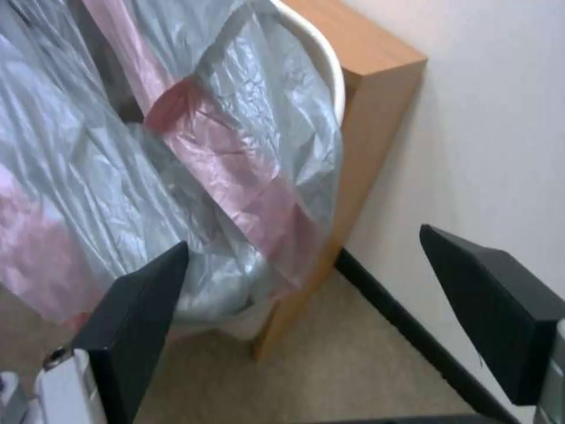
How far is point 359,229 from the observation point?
717mm

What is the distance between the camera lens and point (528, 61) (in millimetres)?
448

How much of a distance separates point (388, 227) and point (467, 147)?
0.203 meters

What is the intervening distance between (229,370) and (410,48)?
54.5cm

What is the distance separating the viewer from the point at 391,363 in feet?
2.154

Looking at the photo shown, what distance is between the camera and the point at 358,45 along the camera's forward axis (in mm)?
372

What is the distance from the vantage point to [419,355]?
69.3cm

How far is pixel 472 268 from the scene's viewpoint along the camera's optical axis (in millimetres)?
93

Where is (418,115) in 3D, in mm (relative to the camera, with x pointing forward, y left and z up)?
(562, -261, 142)

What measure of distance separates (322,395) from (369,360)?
0.479 ft

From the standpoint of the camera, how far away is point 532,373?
2.97 inches

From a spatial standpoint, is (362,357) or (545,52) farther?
(362,357)

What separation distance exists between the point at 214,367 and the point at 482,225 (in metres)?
0.545

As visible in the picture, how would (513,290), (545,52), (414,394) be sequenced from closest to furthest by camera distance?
(513,290), (545,52), (414,394)

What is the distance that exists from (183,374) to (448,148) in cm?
57.8

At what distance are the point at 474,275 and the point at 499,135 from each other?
520 millimetres

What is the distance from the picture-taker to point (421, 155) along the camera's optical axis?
1.899ft

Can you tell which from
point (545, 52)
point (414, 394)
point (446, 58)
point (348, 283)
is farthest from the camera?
point (348, 283)

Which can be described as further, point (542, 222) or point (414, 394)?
point (414, 394)

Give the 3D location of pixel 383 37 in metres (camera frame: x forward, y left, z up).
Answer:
(0.480, -0.165, 0.218)

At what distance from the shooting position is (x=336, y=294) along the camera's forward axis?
2.367 feet

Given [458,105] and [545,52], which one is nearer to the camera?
[545,52]

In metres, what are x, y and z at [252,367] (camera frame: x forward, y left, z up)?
(0.544, 0.062, -0.224)
